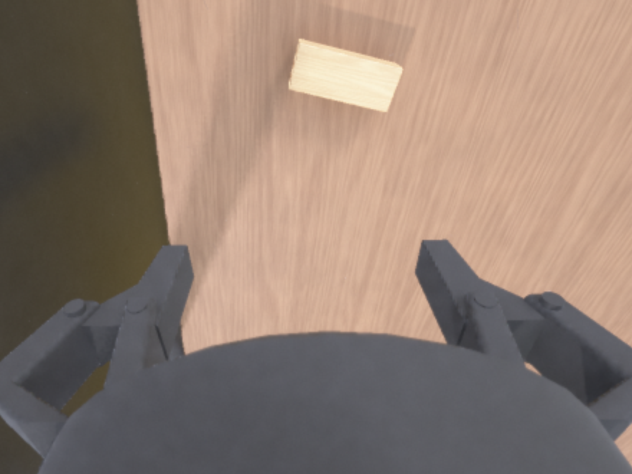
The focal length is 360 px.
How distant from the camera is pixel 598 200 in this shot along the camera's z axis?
39.7cm

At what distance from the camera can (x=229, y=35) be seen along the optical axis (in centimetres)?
28.0

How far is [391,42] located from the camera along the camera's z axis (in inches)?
11.58

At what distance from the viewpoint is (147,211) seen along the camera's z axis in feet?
4.012

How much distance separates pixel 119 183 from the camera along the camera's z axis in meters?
0.987

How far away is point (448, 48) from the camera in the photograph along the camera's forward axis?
0.985ft

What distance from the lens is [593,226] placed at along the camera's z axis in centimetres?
41.6

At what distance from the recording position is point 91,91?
0.792m

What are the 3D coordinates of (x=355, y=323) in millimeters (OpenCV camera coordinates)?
(46, 114, 489)

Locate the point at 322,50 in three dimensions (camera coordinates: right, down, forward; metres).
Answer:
(0.003, -0.141, 0.269)

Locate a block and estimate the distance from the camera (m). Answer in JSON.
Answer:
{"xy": [344, 75], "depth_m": 0.281}

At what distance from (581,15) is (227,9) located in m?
0.273
